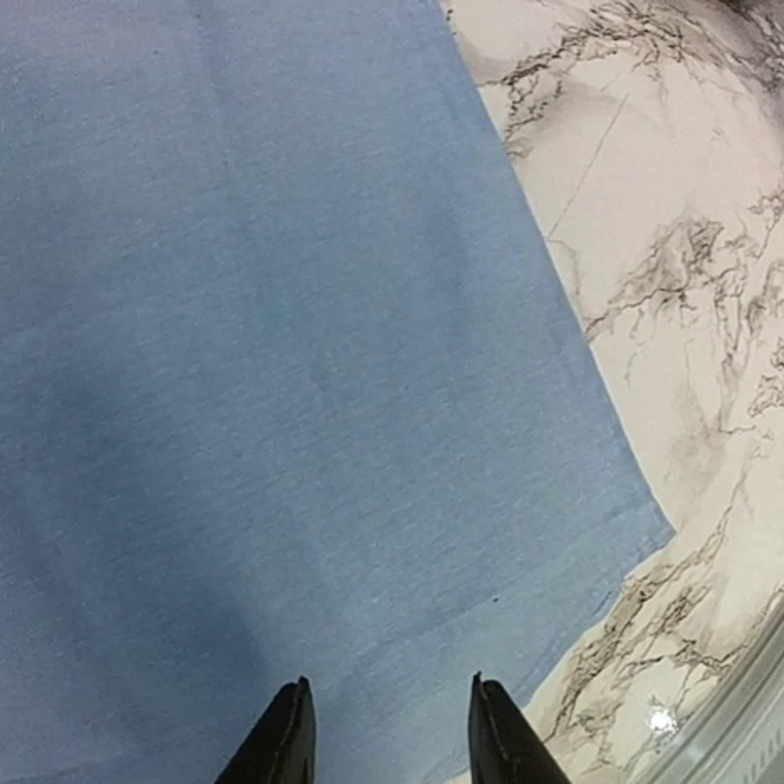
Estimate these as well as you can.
Q: vertical distance from gripper axis to the cloth near (232, 407) (tool frame)?
Options: up by 1.0 inches | down by 1.0 inches
A: up by 1.0 inches
Q: In which lateral direction, left or right, does the cloth near (232, 407) sit relative to the gripper?
Options: left | right
A: left
Q: In the direction the fingers point, how far is the cloth near (232, 407) ahead of the jaws?
Options: 3.0 inches | 2.1 inches
A: 3.0 inches
